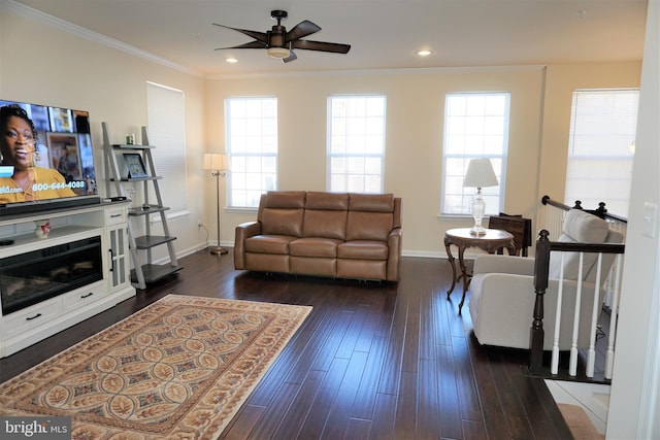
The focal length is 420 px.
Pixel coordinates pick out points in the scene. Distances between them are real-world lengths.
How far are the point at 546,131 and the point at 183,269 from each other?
5144 millimetres

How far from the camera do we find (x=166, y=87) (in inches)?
223

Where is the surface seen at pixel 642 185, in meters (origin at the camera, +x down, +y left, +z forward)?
(-0.13, -1.23, 1.66)

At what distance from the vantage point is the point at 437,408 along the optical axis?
2455mm

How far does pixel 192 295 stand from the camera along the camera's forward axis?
445 cm

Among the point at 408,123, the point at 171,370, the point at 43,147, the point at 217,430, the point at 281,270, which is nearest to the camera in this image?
the point at 217,430

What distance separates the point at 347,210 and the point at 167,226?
2.30m

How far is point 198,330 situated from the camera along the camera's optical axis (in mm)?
3527

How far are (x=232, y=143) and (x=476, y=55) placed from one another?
382 centimetres

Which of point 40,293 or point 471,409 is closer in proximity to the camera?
point 471,409

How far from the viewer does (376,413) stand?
2400 millimetres

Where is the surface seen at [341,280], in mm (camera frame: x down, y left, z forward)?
(731, -143, 5074)

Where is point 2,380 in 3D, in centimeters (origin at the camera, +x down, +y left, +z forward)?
(104, 211, 272)

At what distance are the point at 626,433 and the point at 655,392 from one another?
276 millimetres

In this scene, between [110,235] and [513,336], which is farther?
[110,235]

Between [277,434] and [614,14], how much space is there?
423 cm

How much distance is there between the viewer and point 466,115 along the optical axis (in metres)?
5.97

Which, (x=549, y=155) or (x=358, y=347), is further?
(x=549, y=155)

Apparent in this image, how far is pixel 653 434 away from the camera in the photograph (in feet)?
5.05

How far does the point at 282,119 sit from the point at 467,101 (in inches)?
107

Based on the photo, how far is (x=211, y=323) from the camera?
3.68 m

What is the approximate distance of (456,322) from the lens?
12.4 feet

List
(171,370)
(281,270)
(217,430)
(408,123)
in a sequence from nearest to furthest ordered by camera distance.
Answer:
(217,430), (171,370), (281,270), (408,123)
